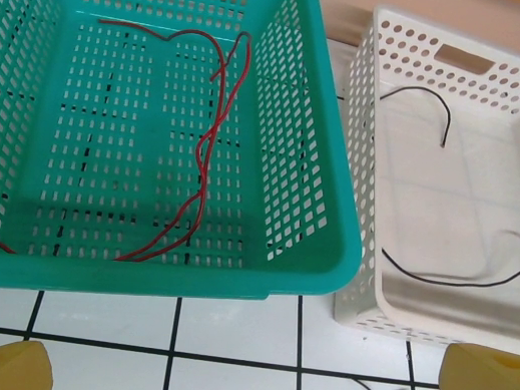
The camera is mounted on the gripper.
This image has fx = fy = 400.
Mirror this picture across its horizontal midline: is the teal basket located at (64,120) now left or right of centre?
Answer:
Left
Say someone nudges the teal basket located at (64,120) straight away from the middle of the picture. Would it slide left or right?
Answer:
Left
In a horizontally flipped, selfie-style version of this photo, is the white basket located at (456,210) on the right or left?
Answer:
Left
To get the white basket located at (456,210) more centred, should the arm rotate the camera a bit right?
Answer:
Yes
